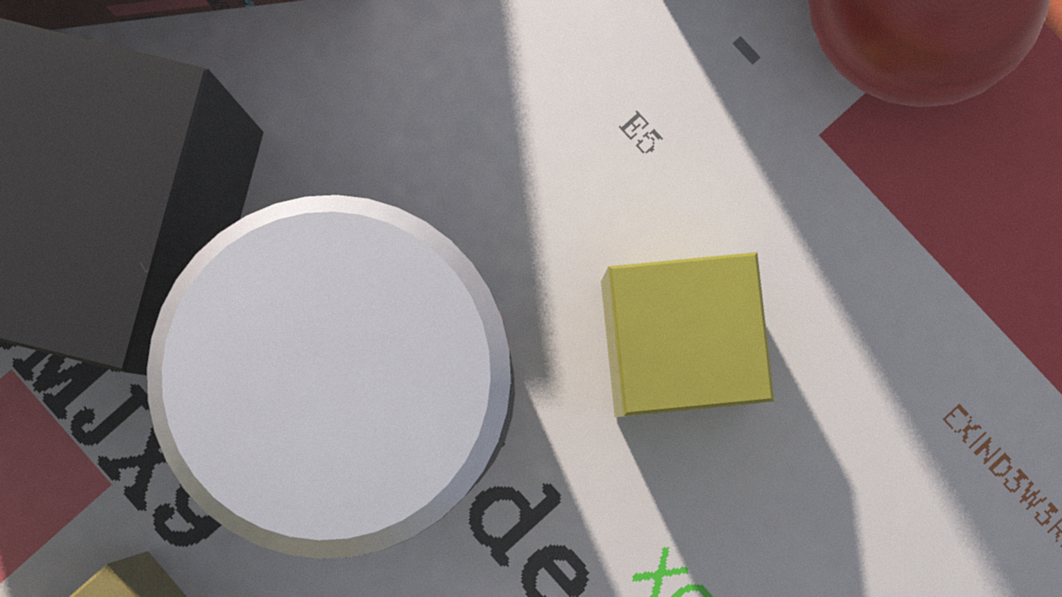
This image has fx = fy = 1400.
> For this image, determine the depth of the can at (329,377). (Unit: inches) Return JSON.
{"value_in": 11.1}
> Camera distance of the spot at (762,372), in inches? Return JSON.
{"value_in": 13.9}
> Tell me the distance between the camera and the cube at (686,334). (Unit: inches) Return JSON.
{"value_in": 14.0}
